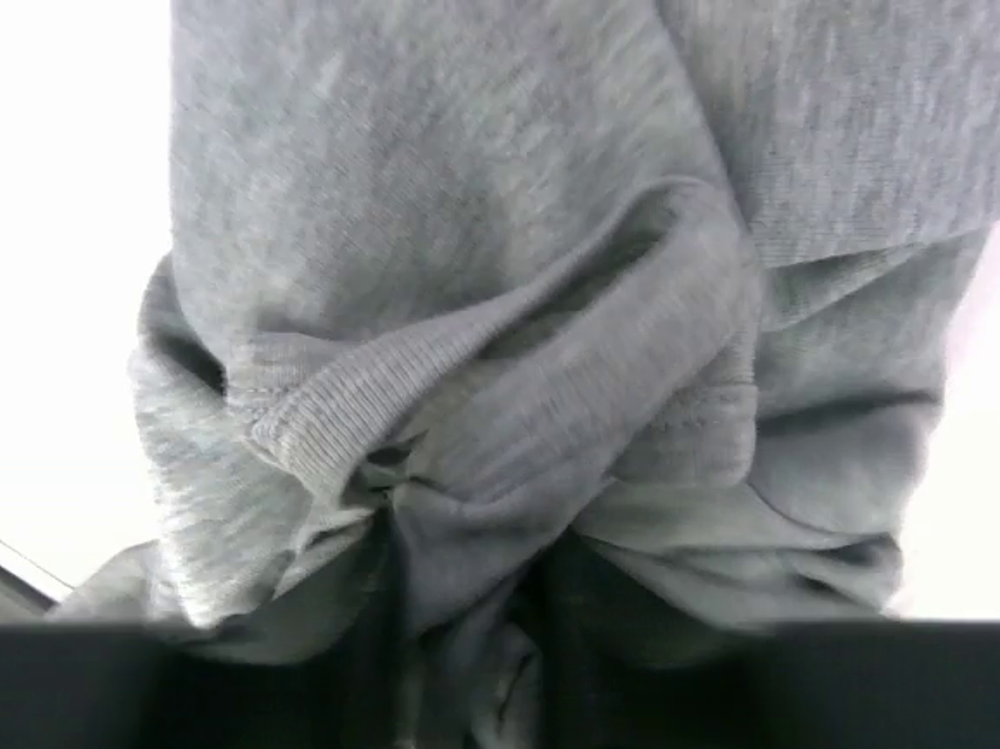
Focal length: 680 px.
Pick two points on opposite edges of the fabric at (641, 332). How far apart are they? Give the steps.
Physical size ≈ 14.8 cm
Edges: (140, 332), (943, 332)
Size in the image = 943 - 140 = 803 px
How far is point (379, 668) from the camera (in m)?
0.09
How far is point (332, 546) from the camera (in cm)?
11.8
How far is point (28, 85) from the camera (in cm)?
13.9
